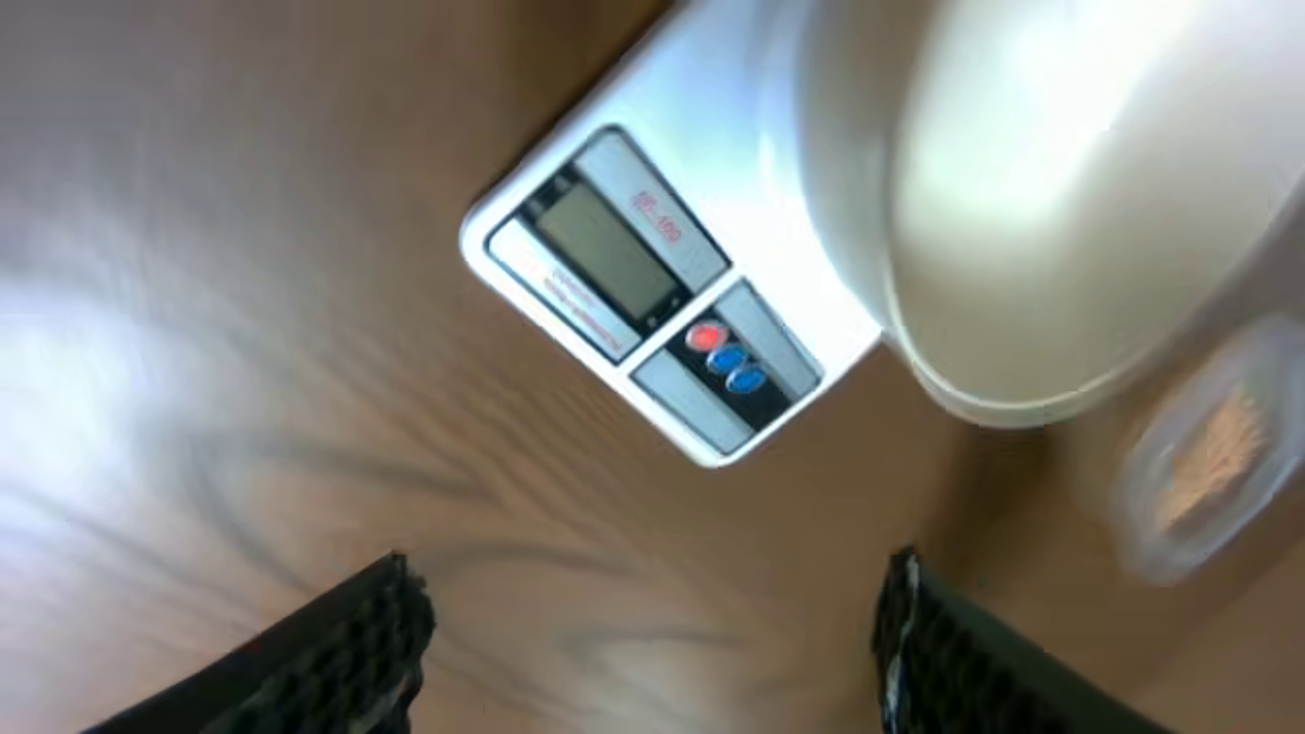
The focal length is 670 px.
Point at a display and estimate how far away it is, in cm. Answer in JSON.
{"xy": [592, 235], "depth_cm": 20.8}
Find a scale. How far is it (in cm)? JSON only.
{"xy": [641, 237], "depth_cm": 21.4}
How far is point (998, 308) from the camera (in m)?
0.233
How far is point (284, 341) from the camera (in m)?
0.203
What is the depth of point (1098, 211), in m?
0.236
